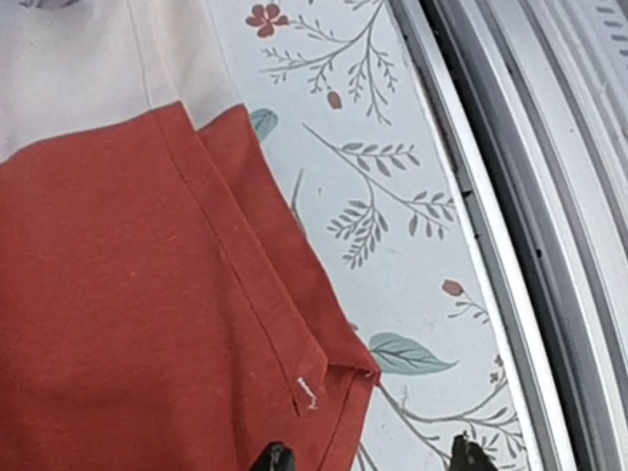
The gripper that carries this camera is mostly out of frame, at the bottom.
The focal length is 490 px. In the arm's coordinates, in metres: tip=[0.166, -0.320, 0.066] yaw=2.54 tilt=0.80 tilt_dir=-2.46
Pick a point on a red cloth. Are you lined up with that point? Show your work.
Red cloth: at (133, 322)
Going straight down, the gripper lands at: (320, 428)
Offset right in the image ≈ -0.062 m
Offset up in the image ≈ 0.032 m
Image right, in the arm's axes = (cos(yaw), sin(yaw)) = (cos(2.54), sin(2.54)) = (-0.824, 0.566)
Image up, in the arm's axes = (-sin(yaw), cos(yaw)) = (-0.566, -0.824)
Move = offset right · image right + offset up · image up = -0.062 · (-0.824, 0.566) + 0.032 · (-0.566, -0.824) = (0.033, -0.061) m
Goal = tip + move = (0.166, -0.320) + (0.033, -0.061) = (0.199, -0.381) m
Length of the move = √(0.033² + (-0.061)²) = 0.069 m
Lined up (within 0.02 m)? 0.069 ≥ 0.02, so no
